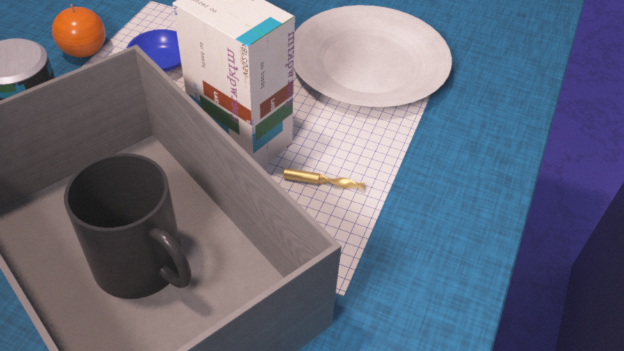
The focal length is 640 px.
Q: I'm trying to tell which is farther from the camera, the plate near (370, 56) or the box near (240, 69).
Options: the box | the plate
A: the plate
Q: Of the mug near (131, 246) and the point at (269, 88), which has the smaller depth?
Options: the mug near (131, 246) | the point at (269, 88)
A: the mug near (131, 246)
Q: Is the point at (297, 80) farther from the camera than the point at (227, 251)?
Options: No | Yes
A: Yes
